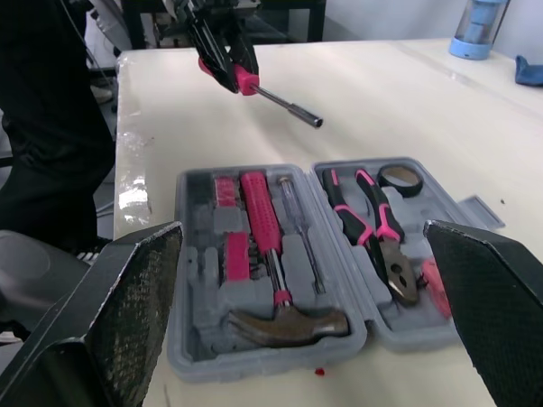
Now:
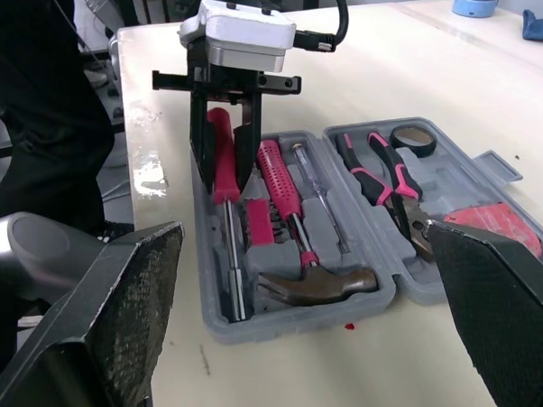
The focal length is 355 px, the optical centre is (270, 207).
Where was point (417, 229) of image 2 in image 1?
[394, 272]
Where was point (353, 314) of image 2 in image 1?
[322, 359]
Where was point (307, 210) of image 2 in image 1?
[286, 247]
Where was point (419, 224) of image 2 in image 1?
[398, 267]
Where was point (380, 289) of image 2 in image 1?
[351, 334]
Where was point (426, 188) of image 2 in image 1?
[408, 229]
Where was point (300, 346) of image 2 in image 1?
[266, 389]
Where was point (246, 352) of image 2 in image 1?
[210, 393]
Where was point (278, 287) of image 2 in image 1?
[247, 326]
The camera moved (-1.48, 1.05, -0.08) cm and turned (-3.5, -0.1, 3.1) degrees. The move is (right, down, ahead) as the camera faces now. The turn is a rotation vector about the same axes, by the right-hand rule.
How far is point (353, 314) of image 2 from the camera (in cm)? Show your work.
In image 1: (322, 359)
Lens distortion: small
Corrected for the turn = (322, 359) rotated by (3.5, 0.1, -3.1) degrees = (329, 331)
Disparity in x = 329 - 353 = -24 px
Pixels from centre = 329 - 270 = 59 px
Depth = (focal length * move right - pixels from centre * move ahead) / disparity = (355 * (-1.48) - 59 * (-0.08)) / (-24) = (-525.4 - (-4.72)) / (-24) = -520.68 / (-24) = 21.7 cm
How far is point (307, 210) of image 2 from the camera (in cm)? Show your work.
In image 1: (286, 247)
Lens distortion: small
Corrected for the turn = (286, 247) rotated by (3.5, 0.1, -3.1) degrees = (288, 224)
Disparity in x = 288 - 307 = -19 px
Pixels from centre = 288 - 270 = 18 px
Depth = (focal length * move right - pixels from centre * move ahead) / disparity = (355 * (-1.48) - 18 * (-0.08)) / (-19) = (-525.4 - (-1.44)) / (-19) = -523.96 / (-19) = 27.6 cm
